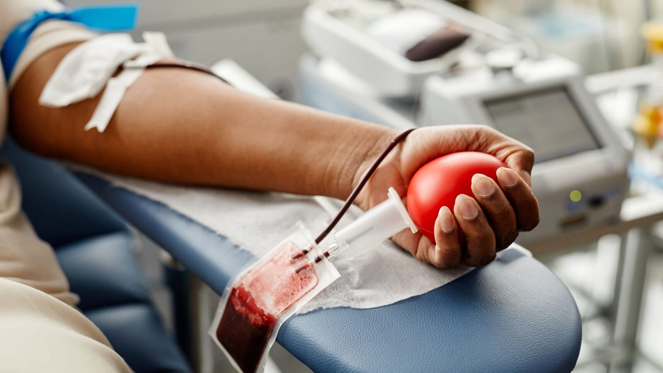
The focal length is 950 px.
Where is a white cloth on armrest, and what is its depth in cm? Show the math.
Location: (277, 220)
Endpoints: (86, 170), (444, 284)
Size in the image = √((444 - 86)² + (284 - 170)²) = 376 px
True size ≈ 27.9 cm
Distance = focal length · true size / size in the image = 950 · 27.9 / 376 = 70.5 cm
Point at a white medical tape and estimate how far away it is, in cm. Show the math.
Location: (100, 72)
Endpoints: (42, 104), (165, 36)
Size in the image = √((165 - 42)² + (104 - 36)²) = 141 px
True size ≈ 12.0 cm
Distance = focal length · true size / size in the image = 950 · 12.0 / 141 = 80.9 cm
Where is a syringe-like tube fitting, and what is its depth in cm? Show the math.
Location: (369, 228)
Endpoints: (296, 270), (406, 209)
Size in the image = √((406 - 296)² + (270 - 209)²) = 126 px
True size ≈ 8.8 cm
Distance = focal length · true size / size in the image = 950 · 8.8 / 126 = 66.3 cm
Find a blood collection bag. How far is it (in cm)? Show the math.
Location: (268, 300)
Endpoints: (225, 353), (313, 241)
Size in the image = √((313 - 225)² + (353 - 241)²) = 142 px
True size ≈ 9.9 cm
Distance = focal length · true size / size in the image = 950 · 9.9 / 142 = 66.2 cm
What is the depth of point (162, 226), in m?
0.733
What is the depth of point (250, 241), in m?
0.695
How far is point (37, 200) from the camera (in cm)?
101.3
